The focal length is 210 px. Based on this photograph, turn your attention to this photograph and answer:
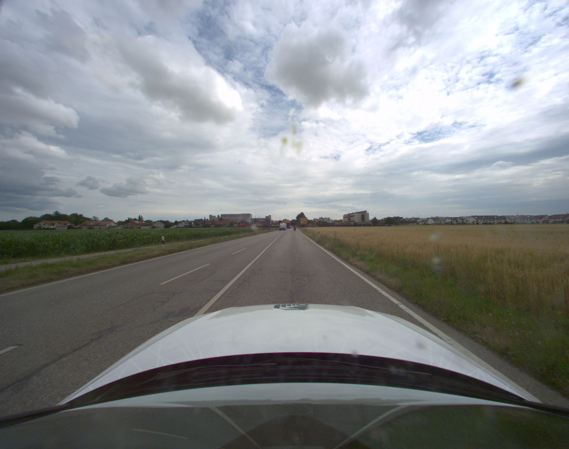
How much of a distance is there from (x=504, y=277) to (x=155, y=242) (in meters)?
24.8

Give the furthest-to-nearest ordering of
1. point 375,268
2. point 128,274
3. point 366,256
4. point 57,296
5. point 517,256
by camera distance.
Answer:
point 366,256
point 128,274
point 375,268
point 57,296
point 517,256

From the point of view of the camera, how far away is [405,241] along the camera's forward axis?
353 inches

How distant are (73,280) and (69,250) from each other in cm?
1360

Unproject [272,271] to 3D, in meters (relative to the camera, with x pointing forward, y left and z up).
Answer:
(7.27, 0.56, -1.61)

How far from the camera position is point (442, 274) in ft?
15.5

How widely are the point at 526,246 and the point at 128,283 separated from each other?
11239 mm

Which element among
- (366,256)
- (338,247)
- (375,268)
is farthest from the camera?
(338,247)

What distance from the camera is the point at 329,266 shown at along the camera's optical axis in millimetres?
7960

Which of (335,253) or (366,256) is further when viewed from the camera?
(335,253)

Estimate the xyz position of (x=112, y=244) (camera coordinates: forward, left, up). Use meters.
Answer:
(17.46, 14.41, -1.73)

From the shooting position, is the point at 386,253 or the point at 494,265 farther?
the point at 386,253

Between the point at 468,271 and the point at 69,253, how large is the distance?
19.8 metres

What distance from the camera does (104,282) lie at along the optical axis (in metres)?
6.29

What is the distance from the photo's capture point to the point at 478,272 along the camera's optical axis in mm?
4473

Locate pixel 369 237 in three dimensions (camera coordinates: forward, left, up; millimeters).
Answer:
(13138, -4982, -883)

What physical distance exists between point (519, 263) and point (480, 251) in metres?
1.02

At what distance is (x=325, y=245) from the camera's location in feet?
52.2

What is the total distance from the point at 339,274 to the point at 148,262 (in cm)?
875

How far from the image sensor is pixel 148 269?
809cm

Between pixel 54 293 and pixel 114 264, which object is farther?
pixel 114 264

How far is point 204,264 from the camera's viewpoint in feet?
28.8

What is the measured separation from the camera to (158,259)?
10.7m
